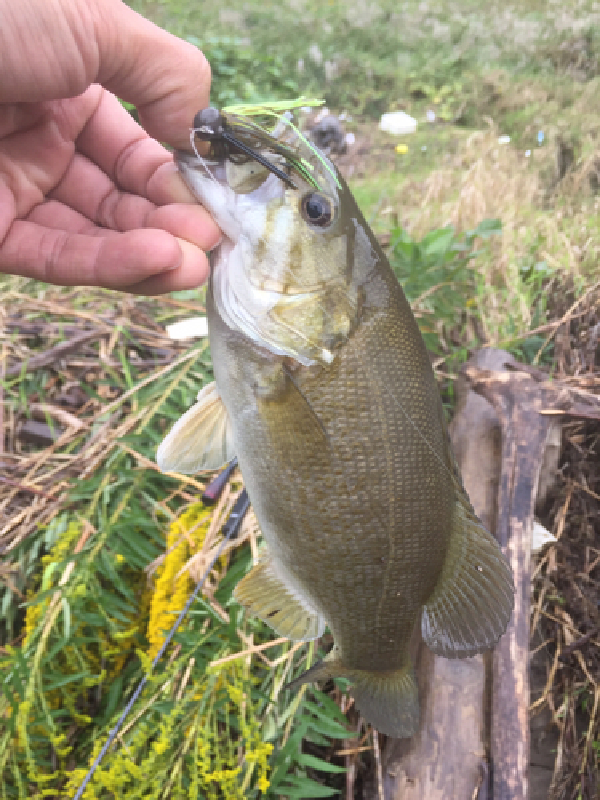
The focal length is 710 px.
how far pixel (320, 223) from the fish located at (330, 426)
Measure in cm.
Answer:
around 7.3 cm
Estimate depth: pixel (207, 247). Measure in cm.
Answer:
around 26.1 cm
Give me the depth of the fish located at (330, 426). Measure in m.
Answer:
around 0.260 m
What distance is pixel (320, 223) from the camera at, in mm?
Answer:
around 254 mm
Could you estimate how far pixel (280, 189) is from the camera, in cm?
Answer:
around 24.7 cm
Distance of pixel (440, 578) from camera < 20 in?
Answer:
yep
